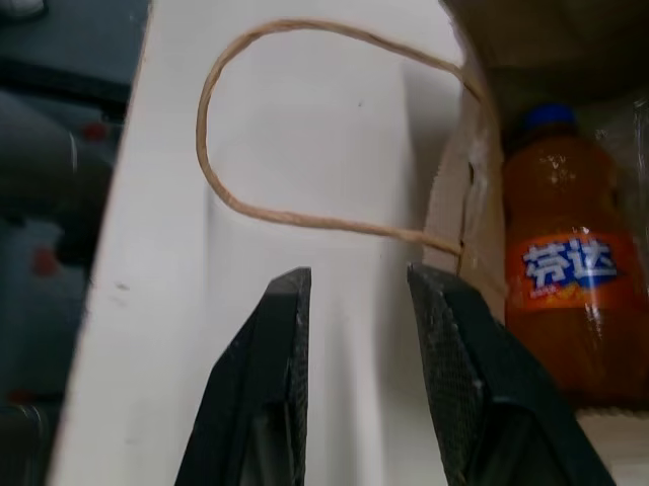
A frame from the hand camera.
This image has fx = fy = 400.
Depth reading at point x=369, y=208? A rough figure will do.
8 inches
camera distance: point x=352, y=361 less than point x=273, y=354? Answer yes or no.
no
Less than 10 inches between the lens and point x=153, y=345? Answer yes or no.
yes
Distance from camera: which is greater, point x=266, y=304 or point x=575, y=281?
point x=575, y=281
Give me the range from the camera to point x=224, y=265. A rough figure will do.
7 inches
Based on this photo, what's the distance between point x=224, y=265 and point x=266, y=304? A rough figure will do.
4 inches
